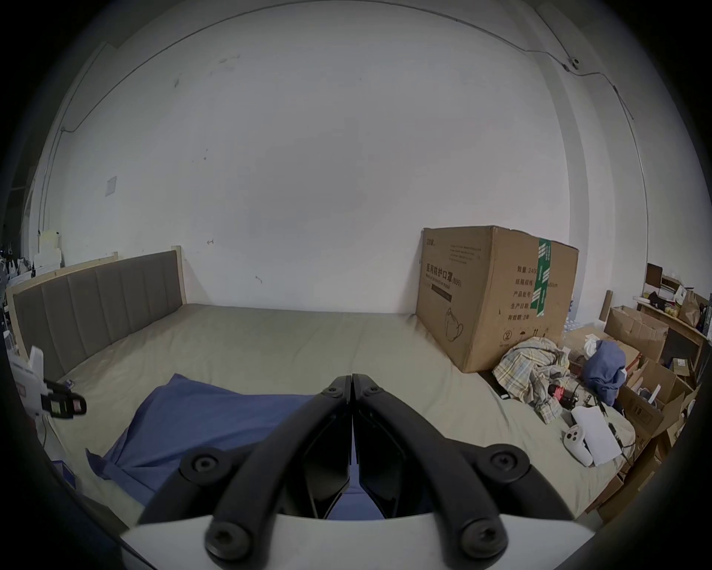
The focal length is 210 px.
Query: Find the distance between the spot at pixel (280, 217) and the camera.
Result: 106.7 centimetres
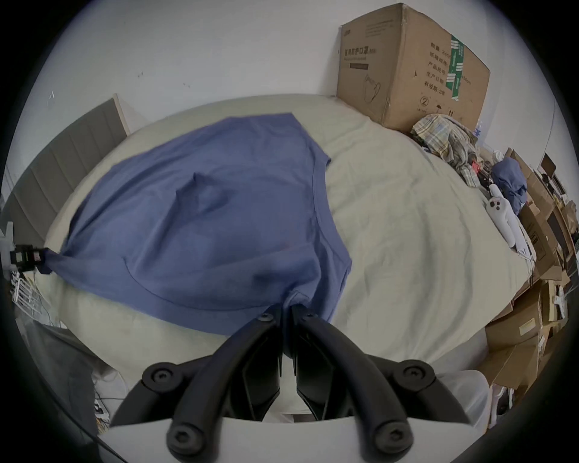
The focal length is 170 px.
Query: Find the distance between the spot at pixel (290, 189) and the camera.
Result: 22.4 centimetres
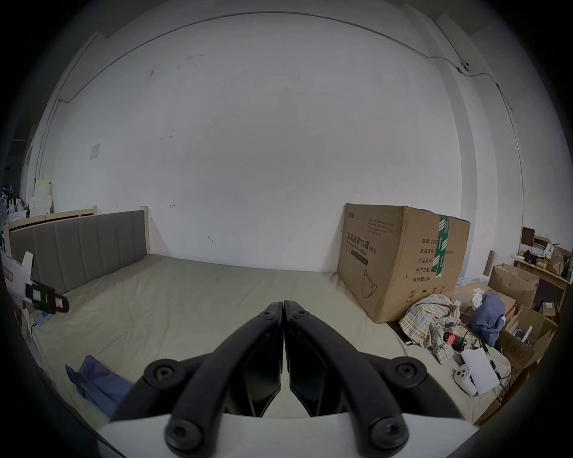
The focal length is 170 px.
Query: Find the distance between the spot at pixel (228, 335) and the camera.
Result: 48.3 centimetres
